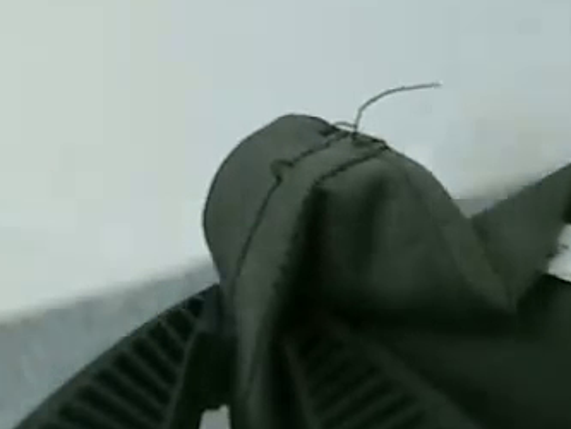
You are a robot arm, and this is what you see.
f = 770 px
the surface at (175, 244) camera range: 0.47 m
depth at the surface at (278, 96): 0.42 m
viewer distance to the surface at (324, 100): 0.42 m
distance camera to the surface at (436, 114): 0.42 m
